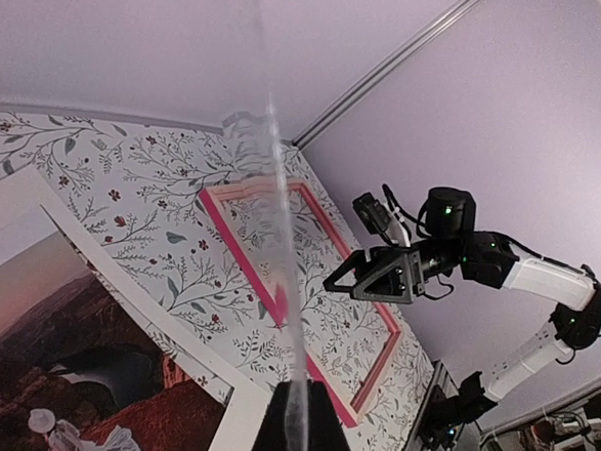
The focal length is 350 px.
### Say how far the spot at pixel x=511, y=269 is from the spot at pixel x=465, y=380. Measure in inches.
13.4

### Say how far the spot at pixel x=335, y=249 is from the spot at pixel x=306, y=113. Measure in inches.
14.3

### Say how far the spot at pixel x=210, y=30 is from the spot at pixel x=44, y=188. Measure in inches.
12.7

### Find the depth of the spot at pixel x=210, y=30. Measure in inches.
17.8

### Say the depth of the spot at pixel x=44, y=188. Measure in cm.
31.9

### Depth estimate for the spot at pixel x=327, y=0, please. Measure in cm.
52.0

